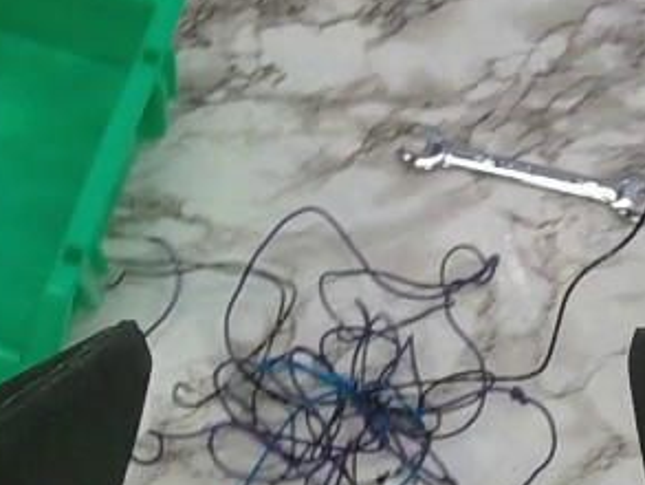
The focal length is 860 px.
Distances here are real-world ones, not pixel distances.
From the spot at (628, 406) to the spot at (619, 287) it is 0.06 m.
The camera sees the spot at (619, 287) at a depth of 0.45 m.
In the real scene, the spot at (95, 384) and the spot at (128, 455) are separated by 0.02 m, point to point.
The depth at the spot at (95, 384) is 0.13 m.
